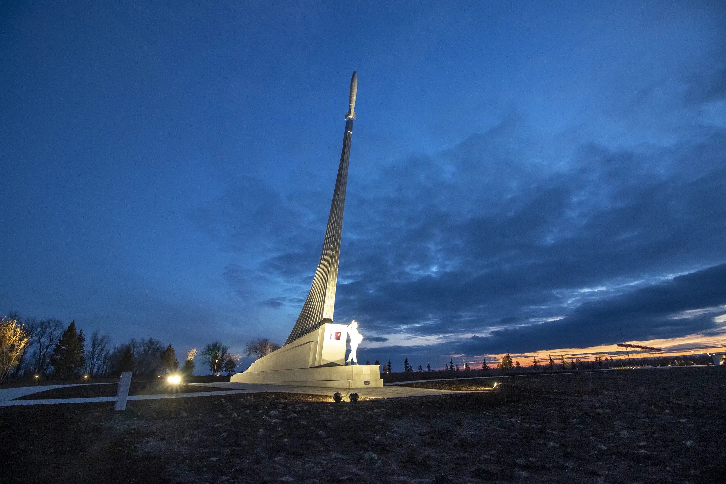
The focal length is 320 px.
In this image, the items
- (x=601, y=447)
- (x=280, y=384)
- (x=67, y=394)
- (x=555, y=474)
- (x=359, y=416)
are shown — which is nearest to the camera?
(x=555, y=474)

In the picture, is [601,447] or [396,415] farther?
[396,415]

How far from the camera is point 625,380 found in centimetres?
1706

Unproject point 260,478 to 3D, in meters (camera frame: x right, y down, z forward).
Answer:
(-1.19, 2.74, 3.74)

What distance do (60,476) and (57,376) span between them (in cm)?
5794

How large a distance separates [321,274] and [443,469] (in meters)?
24.5

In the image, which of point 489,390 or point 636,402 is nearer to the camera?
point 636,402

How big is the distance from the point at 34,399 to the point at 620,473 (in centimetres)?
1539

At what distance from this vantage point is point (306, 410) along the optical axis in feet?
26.6

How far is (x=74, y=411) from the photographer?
7.54m

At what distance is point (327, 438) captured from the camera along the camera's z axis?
18.2 ft

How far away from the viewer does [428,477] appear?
12.4 ft

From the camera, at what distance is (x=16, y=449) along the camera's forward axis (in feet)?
15.0

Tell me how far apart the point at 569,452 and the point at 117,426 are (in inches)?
309

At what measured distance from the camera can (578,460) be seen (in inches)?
165

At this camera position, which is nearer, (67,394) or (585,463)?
(585,463)

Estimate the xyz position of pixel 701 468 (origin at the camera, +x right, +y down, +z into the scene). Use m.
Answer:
(3.81, 2.55, 3.64)

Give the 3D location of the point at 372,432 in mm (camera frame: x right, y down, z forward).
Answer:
(177, 3479, 5887)

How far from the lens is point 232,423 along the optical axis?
6469mm

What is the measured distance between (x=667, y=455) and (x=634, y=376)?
21.3 m

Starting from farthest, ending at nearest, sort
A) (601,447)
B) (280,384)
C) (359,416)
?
(280,384)
(359,416)
(601,447)

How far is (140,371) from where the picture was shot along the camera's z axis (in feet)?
224

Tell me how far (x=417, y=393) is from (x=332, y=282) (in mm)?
13425
